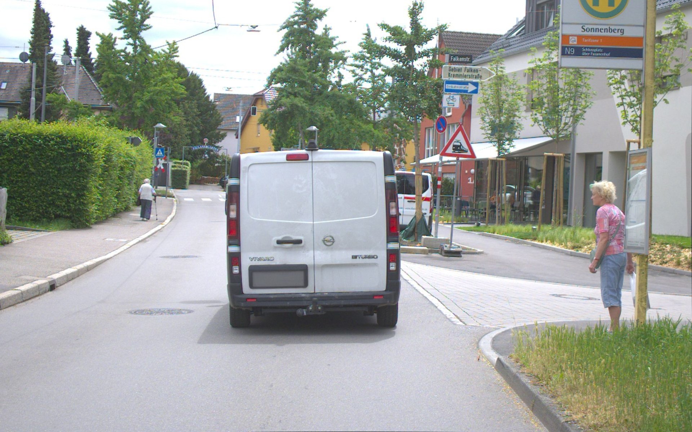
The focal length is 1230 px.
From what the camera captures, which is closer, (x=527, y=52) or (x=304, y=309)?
(x=304, y=309)

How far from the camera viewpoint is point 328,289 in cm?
1250

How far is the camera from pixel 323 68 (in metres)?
76.5

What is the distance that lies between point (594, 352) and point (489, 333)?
4.34m

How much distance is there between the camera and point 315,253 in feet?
41.1

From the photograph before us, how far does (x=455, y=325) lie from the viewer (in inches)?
561

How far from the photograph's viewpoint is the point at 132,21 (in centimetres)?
7554

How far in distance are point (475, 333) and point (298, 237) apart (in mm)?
2419

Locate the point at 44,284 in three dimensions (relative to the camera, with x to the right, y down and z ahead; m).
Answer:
(-4.39, 1.06, 18.12)

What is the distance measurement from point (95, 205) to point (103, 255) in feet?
27.7

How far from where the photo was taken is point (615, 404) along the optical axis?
7.64m

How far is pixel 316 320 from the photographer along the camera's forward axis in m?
12.4

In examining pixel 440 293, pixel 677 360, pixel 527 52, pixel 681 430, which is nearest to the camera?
pixel 681 430

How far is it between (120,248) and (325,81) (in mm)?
42610

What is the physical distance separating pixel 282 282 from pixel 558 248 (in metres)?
19.5

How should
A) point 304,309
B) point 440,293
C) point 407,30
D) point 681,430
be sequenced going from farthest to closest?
point 407,30, point 440,293, point 304,309, point 681,430

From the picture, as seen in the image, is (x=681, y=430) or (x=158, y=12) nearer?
(x=681, y=430)

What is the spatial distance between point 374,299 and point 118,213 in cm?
2695

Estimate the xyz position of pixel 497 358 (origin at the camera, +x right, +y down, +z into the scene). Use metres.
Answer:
(1.39, 1.32, 11.13)

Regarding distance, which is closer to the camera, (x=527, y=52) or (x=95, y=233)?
(x=95, y=233)

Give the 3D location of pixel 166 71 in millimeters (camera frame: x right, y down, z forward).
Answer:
(-11050, -8669, 76965)

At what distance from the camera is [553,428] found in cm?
799

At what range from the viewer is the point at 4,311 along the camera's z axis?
15344mm
